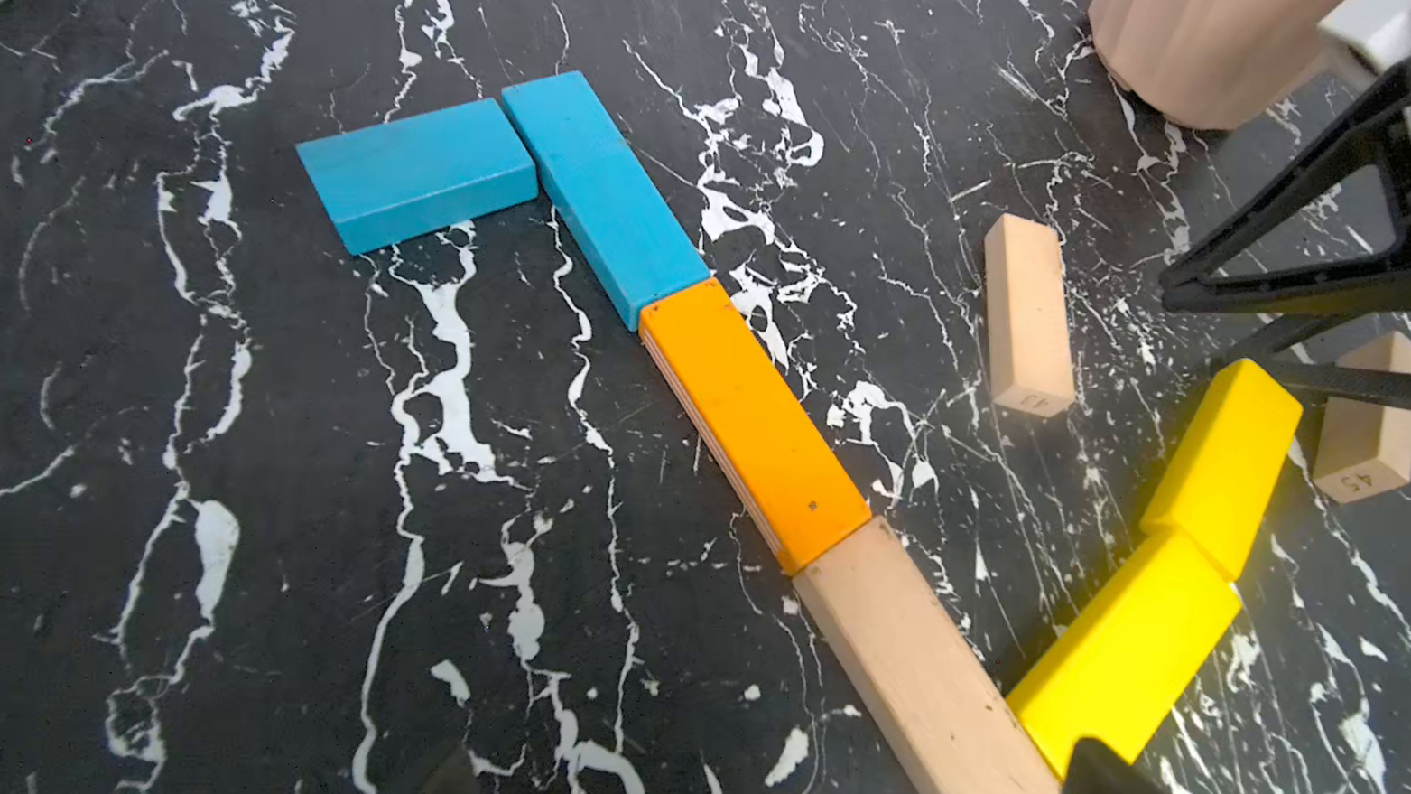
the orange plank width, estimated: 3 cm
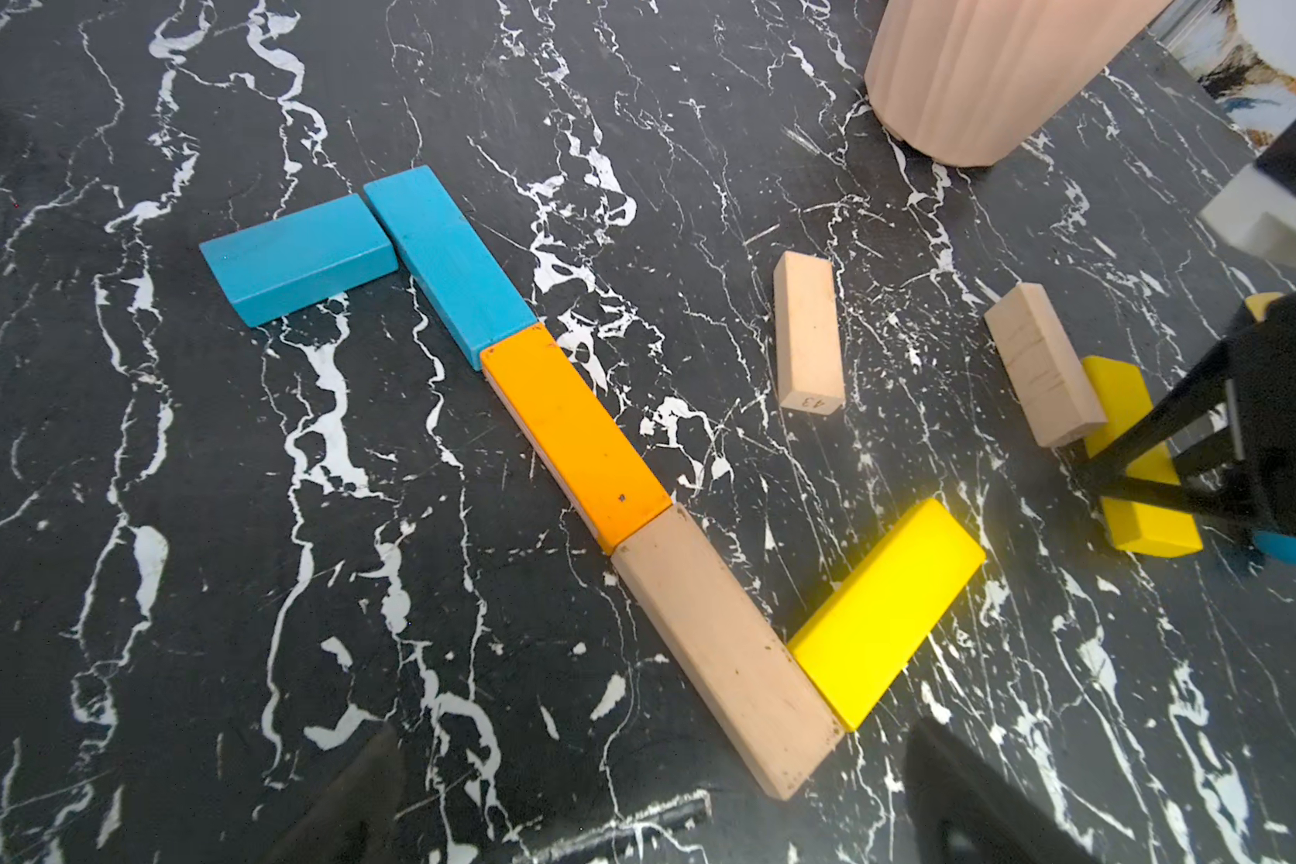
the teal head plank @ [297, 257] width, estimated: 3 cm
